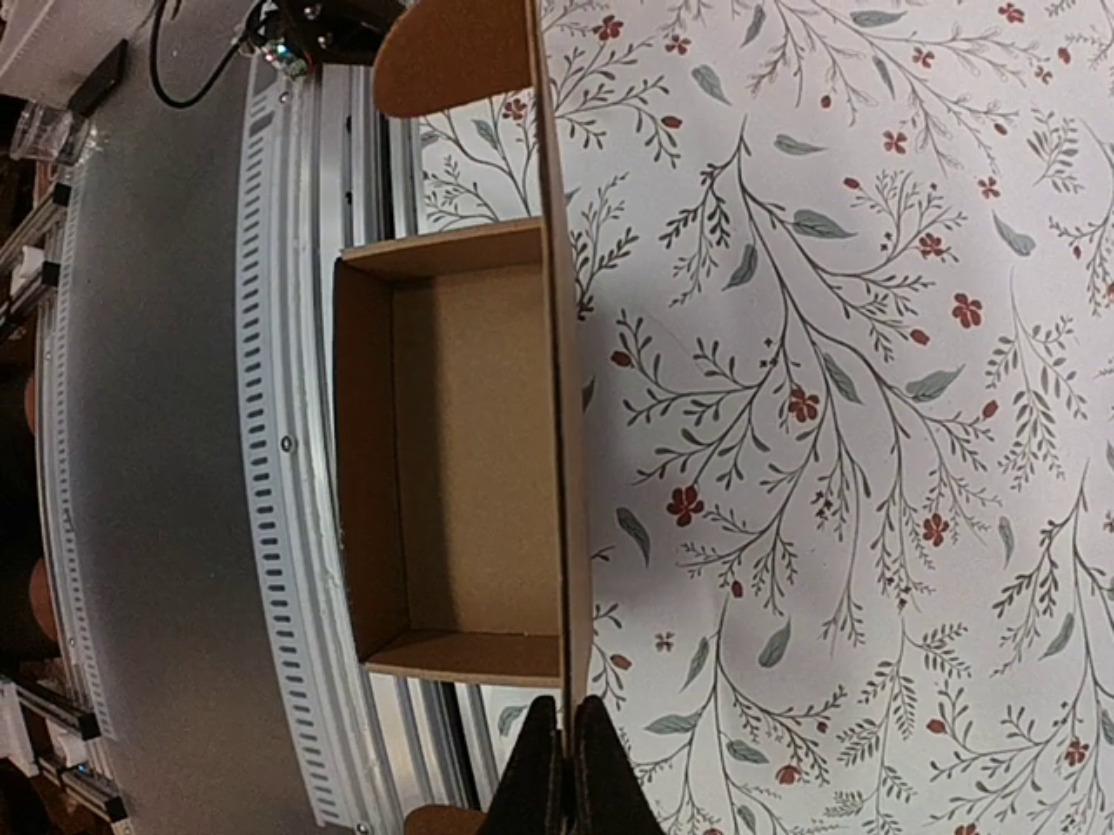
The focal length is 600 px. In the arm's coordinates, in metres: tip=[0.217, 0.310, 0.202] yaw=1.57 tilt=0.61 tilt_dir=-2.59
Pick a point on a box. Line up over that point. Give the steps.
Box: pixel (458, 373)
Where the gripper would land: (701, 550)
Error right in the image ~ -0.099 m
Error up in the image ~ 0.085 m
Image right, in the arm's axes = (cos(yaw), sin(yaw)) = (cos(1.57), sin(1.57)) = (0.001, 1.000)
Image up, in the arm's axes = (-sin(yaw), cos(yaw)) = (-1.000, 0.001)
Move = error right * image right + error up * image up = -0.099 * (0.001, 1.000) + 0.085 * (-1.000, 0.001) = (-0.085, -0.099) m
New position = tip + move = (0.217, 0.310) + (-0.085, -0.099) = (0.132, 0.211) m
Distance to move = sqrt((-0.085)**2 + (-0.099)**2) = 0.130 m
Lined up to begin with (within 0.02 m)? 0.130 >= 0.02, so no
